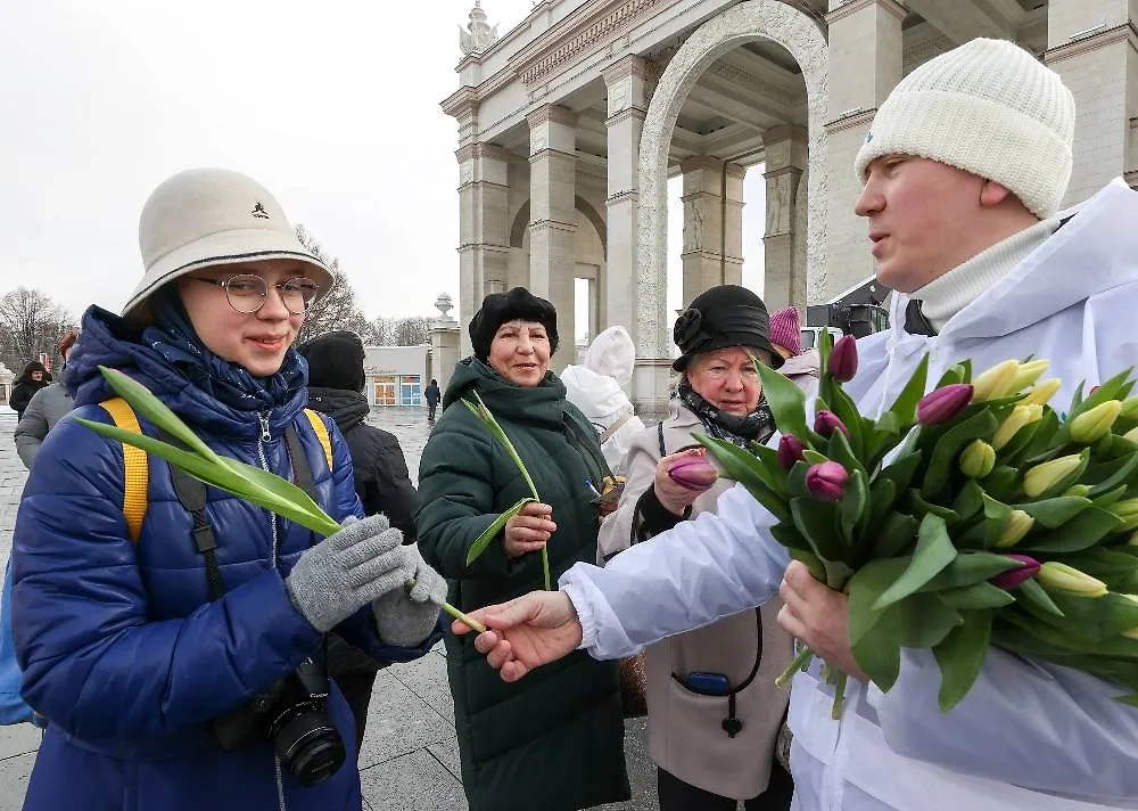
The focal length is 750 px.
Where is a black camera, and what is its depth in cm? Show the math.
Pixel: (290, 725)
Opposite edges: (241, 705), (343, 746)
Span in pixels = √((343 - 241)² + (746 - 705)²) = 110 px
True span ≈ 12.8 cm
Distance from the camera = focal length · true span / span in pixels = 750 · 12.8 / 110 = 87.3 cm
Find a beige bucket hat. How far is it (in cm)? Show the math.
Pixel: (212, 230)
Opposite edges: (139, 239), (289, 223)
Span in pixels = √((289 - 139)² + (239 - 223)²) = 151 px
True span ≈ 19.1 cm
Distance from the camera = focal length · true span / span in pixels = 750 · 19.1 / 151 = 94.9 cm
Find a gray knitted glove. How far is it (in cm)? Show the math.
Pixel: (348, 571)
Opposite edges: (296, 607), (402, 534)
Span in pixels = √((402 - 296)² + (607 - 534)²) = 129 px
True span ≈ 14.2 cm
Distance from the camera = focal length · true span / span in pixels = 750 · 14.2 / 129 = 82.6 cm
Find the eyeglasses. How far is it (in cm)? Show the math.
Pixel: (258, 293)
Opposite edges: (195, 277), (315, 296)
Span in pixels = √((315 - 195)² + (296 - 277)²) = 121 px
True span ≈ 15.8 cm
Distance from the camera = focal length · true span / span in pixels = 750 · 15.8 / 121 = 97.9 cm
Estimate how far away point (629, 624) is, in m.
0.956
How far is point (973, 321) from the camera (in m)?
0.780
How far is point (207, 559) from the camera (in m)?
0.893
